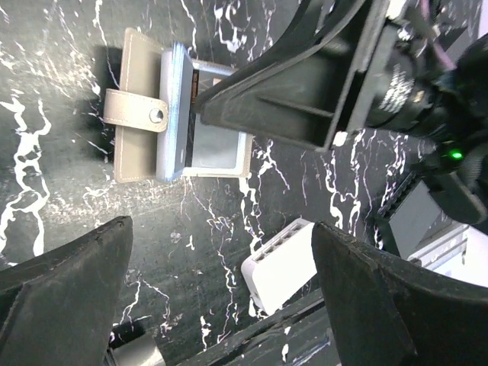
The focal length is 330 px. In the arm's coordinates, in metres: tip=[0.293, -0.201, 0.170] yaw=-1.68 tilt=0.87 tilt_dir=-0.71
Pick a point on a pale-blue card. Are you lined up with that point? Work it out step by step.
Pale-blue card: at (177, 115)
Where the gripper would land if lowered vertically: (134, 184)
Error right in the picture ≈ 0.027 m
Error up in the picture ≈ 0.050 m
Picture right, in the arm's axes = (cos(yaw), sin(yaw)) = (cos(-1.68), sin(-1.68)) = (-0.109, -0.994)
Picture up, in the arm's axes = (-sin(yaw), cos(yaw)) = (0.994, -0.109)
Move = error right × picture right + error up × picture up = 0.027 × (-0.109, -0.994) + 0.050 × (0.994, -0.109) = (0.047, -0.032) m
Goal = tip + move = (0.293, -0.201) + (0.047, -0.032) = (0.340, -0.233) m
Distance to move = √(0.047² + (-0.032)²) = 0.057 m
Lined up (within 0.02 m)? 0.057 ≥ 0.02, so no
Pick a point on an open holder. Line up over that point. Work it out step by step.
Open holder: at (136, 122)
Where the gripper would land if lowered vertically: (134, 184)
Error right in the picture ≈ -0.005 m
Error up in the picture ≈ 0.046 m
Picture right, in the arm's axes = (cos(yaw), sin(yaw)) = (cos(-1.68), sin(-1.68)) = (-0.109, -0.994)
Picture up, in the arm's axes = (-sin(yaw), cos(yaw)) = (0.994, -0.109)
Move = error right × picture right + error up × picture up = -0.005 × (-0.109, -0.994) + 0.046 × (0.994, -0.109) = (0.046, 0.000) m
Goal = tip + move = (0.293, -0.201) + (0.046, 0.000) = (0.339, -0.201) m
Distance to move = √(0.046² + 0.000²) = 0.046 m
Lined up before the move (within 0.02 m)? 0.046 ≥ 0.02, so no
